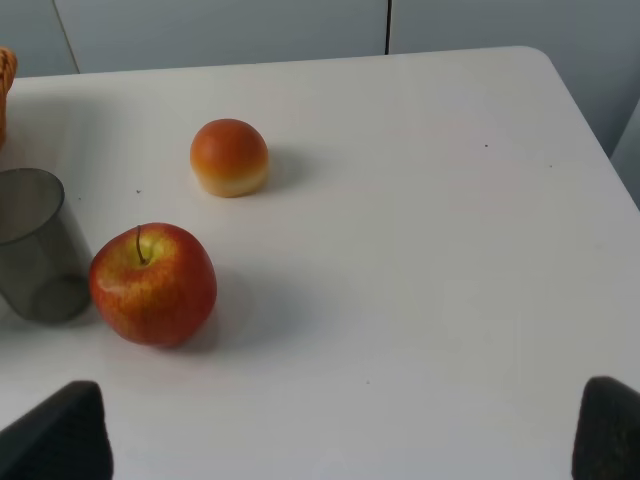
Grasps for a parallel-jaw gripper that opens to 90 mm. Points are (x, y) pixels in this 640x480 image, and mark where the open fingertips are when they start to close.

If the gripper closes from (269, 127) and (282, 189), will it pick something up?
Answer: No

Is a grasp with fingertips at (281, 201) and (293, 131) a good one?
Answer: No

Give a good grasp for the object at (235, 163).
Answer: [[178, 157], [281, 160]]

